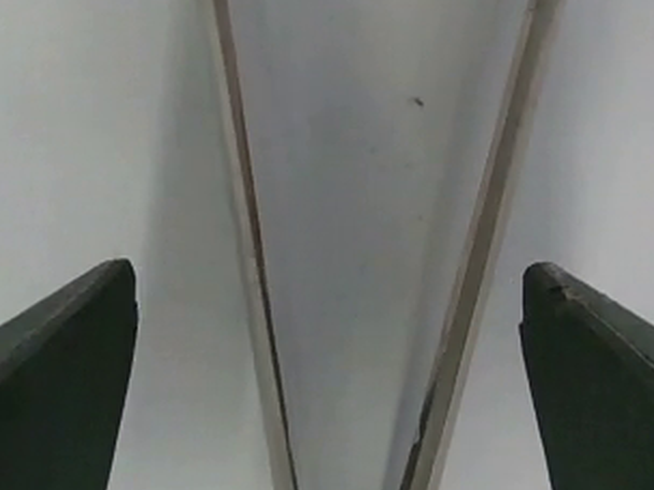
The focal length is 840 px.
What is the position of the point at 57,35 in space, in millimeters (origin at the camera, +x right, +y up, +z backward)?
(-55, 43, -169)

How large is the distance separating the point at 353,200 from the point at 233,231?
26 mm

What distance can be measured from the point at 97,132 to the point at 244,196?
3.3cm

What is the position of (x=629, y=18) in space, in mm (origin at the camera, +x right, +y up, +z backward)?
(63, 47, -170)

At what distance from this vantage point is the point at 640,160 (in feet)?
0.58

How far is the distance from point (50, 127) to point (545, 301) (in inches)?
4.12

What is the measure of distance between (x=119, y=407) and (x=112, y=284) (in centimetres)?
2.2

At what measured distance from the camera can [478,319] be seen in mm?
182

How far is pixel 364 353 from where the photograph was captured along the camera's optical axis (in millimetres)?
183

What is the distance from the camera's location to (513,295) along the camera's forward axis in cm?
18.1

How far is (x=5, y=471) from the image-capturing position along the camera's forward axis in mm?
95

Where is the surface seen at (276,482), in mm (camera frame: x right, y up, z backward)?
(-11, -52, -188)

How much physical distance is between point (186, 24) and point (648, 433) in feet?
0.39

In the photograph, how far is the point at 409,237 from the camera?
178mm

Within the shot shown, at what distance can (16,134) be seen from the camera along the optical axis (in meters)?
0.17

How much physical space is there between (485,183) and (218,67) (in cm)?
6.0

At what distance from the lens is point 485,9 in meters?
0.17

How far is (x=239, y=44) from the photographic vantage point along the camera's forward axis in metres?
0.17
